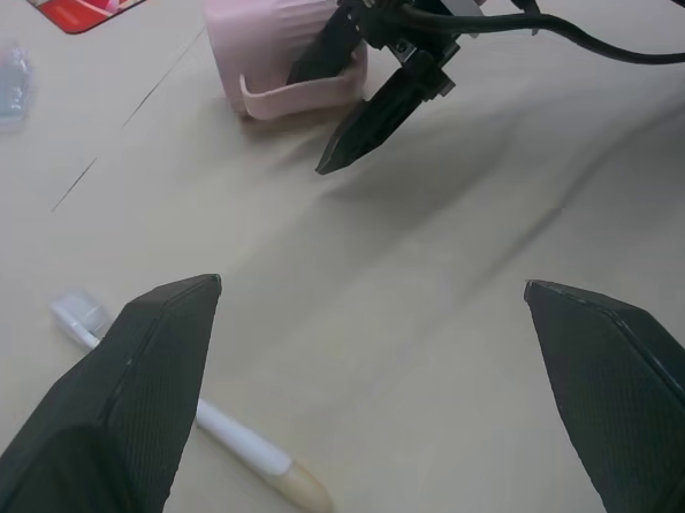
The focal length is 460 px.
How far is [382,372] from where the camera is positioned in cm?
22.2

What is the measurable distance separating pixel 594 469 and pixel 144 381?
0.243ft

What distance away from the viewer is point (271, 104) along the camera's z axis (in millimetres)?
281

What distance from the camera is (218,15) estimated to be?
0.882ft

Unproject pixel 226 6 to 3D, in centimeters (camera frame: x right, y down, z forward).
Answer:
(-6.9, -14.9, 27.1)

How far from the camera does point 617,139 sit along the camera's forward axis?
288 millimetres

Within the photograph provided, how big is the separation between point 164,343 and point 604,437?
0.238 ft

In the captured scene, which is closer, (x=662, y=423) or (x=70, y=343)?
(x=662, y=423)

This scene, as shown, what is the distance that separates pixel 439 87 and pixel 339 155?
0.215 feet

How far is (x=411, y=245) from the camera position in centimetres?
26.4

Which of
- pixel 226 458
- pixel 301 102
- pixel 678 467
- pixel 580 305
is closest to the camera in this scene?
pixel 678 467

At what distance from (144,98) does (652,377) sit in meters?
0.38

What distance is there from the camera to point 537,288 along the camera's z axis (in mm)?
99

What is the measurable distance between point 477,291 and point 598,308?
167 millimetres

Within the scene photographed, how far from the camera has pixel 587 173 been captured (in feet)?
0.91

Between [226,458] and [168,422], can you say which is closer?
[168,422]

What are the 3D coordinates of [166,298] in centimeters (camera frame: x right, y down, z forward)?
(-3.0, 0.7, 7.7)

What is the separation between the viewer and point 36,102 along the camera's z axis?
1.256 feet

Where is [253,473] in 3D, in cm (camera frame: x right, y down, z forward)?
(-4.0, 9.8, 20.1)

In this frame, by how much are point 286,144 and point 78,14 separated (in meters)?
0.28

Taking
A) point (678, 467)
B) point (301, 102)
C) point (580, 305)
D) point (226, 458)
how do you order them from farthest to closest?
point (301, 102) > point (226, 458) > point (580, 305) > point (678, 467)

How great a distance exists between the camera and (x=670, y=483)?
60mm

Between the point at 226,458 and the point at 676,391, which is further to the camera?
the point at 226,458
